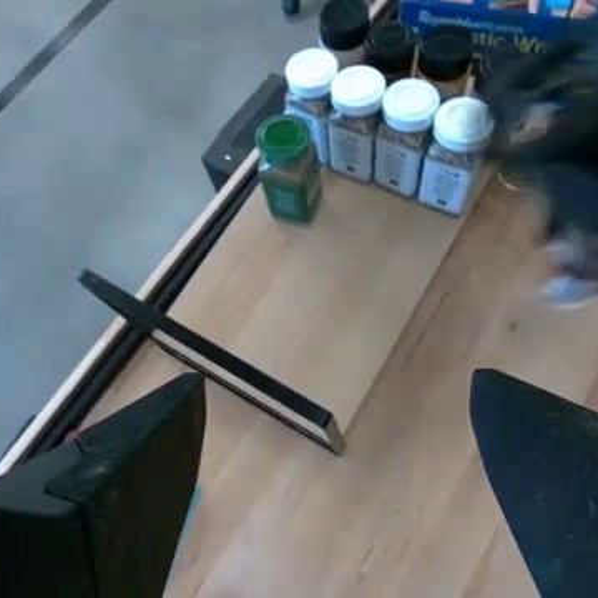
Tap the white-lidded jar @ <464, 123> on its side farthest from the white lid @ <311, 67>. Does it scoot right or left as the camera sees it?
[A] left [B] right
[A]
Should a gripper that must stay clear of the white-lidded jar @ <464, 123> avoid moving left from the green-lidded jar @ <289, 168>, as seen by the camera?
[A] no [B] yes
[A]
